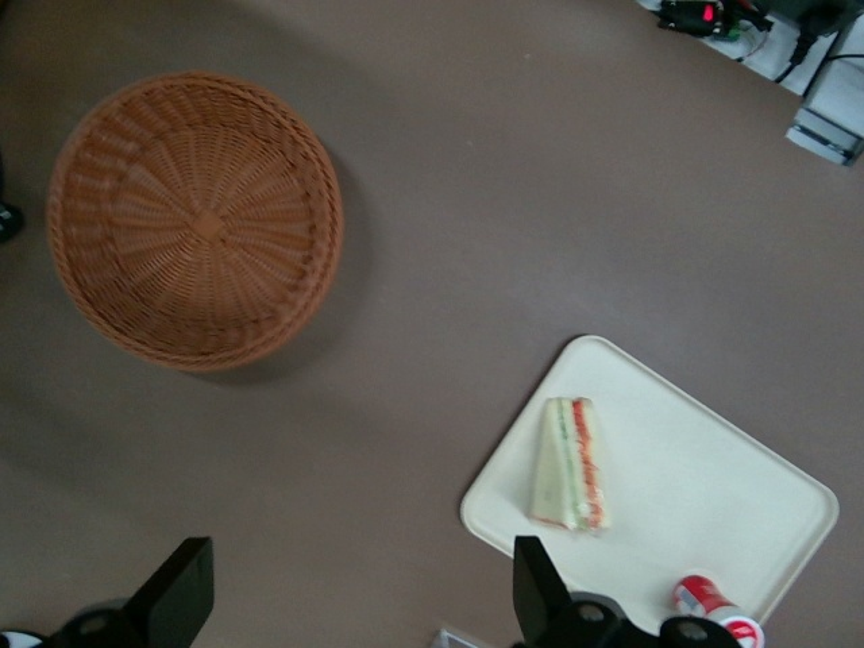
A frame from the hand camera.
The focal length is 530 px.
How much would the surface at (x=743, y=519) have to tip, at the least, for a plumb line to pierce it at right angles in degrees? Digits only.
0
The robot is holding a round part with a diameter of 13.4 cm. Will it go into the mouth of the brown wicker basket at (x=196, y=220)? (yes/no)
yes
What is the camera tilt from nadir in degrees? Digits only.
3
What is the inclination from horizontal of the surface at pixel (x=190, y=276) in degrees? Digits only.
2
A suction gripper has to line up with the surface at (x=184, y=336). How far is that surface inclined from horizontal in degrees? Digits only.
50
